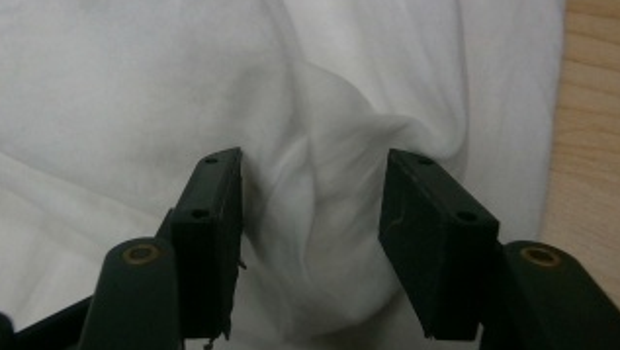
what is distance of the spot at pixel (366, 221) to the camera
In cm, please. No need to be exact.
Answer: About 12cm
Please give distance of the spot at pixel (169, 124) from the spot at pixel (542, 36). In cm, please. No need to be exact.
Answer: About 12cm
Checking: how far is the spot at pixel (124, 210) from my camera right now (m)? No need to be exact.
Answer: About 0.15m
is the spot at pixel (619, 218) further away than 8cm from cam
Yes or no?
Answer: Yes
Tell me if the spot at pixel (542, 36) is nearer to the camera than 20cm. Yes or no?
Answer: Yes
